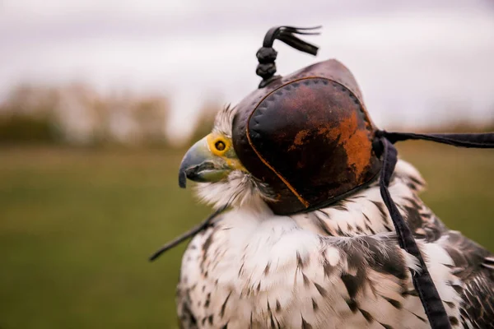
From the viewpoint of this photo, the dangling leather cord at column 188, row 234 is 283 mm away.
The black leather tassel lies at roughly 253 mm from the camera.
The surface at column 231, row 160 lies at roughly 241 mm from the camera.
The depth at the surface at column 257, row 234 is 239 mm.
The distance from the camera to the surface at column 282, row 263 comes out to 224 mm.
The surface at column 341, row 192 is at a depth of 237 mm.
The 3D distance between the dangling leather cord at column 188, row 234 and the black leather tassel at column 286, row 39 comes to 87 mm.
